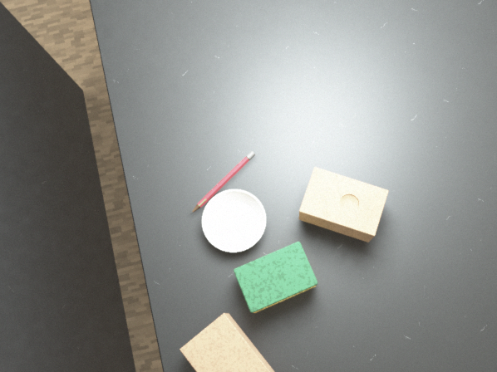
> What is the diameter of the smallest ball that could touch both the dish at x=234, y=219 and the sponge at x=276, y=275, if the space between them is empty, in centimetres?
2.1
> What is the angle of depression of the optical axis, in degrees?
73
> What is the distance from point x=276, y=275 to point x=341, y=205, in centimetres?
12.1
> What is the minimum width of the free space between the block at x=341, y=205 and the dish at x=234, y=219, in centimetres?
4.4
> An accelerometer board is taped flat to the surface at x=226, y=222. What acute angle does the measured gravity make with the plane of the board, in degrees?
90
